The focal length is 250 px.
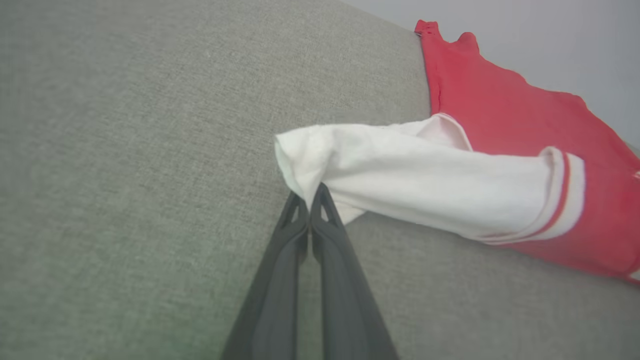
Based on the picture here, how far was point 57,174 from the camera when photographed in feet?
0.355

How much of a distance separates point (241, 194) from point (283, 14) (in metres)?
0.204

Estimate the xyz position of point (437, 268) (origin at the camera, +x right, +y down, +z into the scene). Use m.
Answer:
(0.064, 0.052, 0.129)

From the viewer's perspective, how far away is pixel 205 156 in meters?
0.130

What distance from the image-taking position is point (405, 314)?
0.114 meters

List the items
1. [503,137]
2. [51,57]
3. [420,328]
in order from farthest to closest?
[503,137], [51,57], [420,328]

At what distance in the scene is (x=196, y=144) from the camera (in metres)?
0.132

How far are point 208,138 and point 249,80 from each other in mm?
57

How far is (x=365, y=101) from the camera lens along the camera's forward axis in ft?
0.605

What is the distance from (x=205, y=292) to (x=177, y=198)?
45 mm

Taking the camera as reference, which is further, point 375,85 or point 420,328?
point 375,85

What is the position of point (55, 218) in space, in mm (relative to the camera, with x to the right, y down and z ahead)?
(-114, 20, 100)

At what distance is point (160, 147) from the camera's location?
4.97 inches

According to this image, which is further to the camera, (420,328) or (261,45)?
(261,45)

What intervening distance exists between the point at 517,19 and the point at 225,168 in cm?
60.2

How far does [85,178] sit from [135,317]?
0.069 meters

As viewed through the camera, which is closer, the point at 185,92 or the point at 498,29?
the point at 185,92

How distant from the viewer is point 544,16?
0.424m

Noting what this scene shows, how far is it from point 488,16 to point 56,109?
62.4 centimetres

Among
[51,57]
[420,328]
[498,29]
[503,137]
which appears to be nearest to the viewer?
[420,328]

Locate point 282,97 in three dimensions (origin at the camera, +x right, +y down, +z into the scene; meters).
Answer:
(-0.024, -0.051, 0.165)

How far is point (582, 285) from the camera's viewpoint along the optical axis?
0.146 meters

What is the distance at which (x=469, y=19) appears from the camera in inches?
17.94
